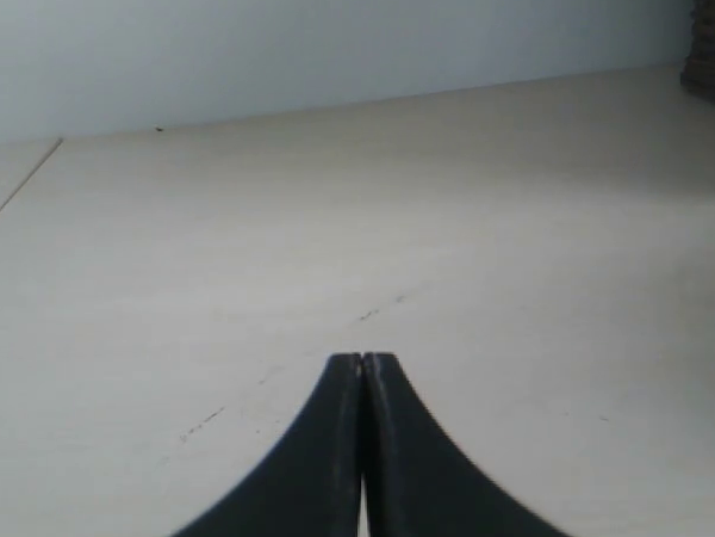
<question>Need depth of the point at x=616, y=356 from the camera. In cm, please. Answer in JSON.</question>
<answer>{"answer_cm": 32.4}</answer>
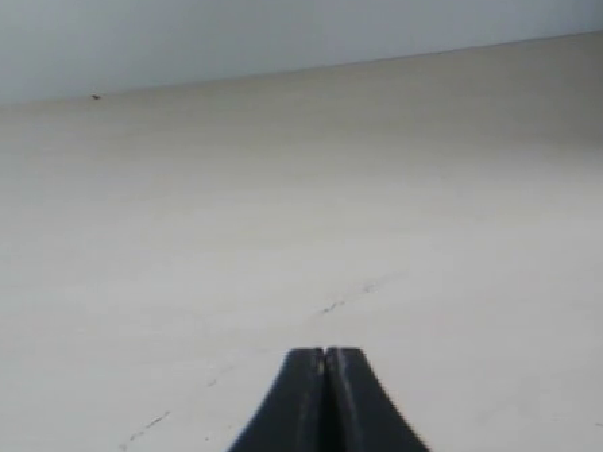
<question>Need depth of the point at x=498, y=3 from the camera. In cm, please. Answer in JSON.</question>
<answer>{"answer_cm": 64.0}</answer>
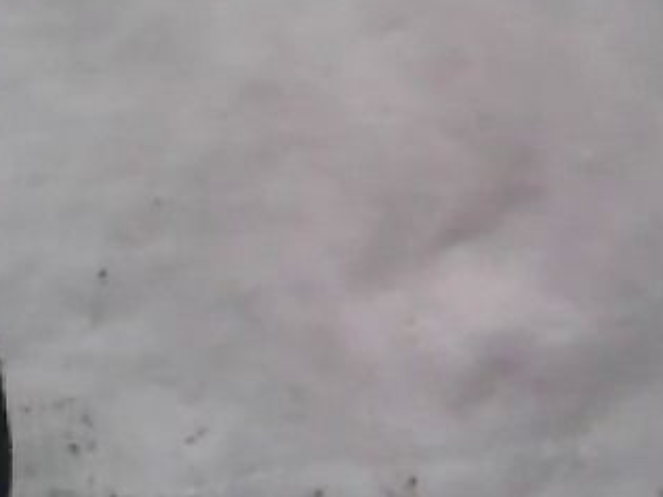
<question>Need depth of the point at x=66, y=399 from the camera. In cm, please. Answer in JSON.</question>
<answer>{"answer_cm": 14.4}</answer>
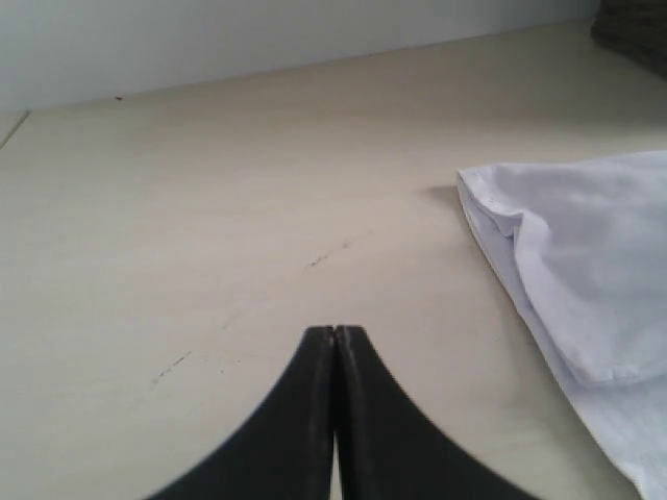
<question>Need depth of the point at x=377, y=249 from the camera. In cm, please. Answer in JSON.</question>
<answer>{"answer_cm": 37.8}</answer>
